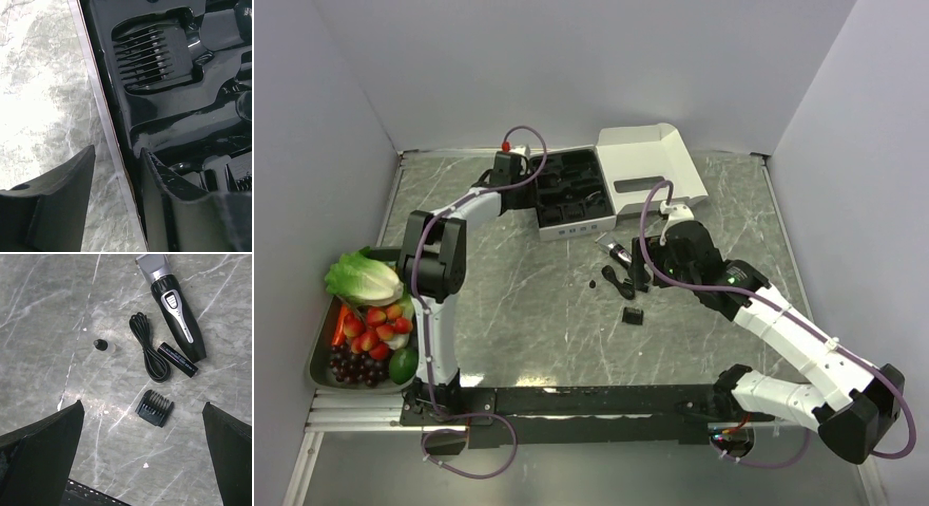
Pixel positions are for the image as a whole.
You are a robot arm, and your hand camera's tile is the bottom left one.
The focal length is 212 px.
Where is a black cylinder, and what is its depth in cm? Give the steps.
Location: (178, 359)
Edge pixels: (159, 345), (195, 373)
Size in pixels = √((195 − 159)² + (373 − 345)²) = 46 px
Physical size ≈ 6.6 cm
Distance = focal length × physical size ÷ size in pixels = 212 × 6.6 ÷ 46 = 30.4 cm
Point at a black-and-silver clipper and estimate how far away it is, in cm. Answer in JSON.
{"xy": [175, 310], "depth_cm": 28.3}
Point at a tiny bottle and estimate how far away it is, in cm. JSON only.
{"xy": [103, 345], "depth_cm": 30.5}
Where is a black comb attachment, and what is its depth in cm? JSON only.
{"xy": [155, 408], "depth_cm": 32.2}
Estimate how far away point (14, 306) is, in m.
0.38
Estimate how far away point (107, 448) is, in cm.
35.0
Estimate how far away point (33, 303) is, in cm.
37.4
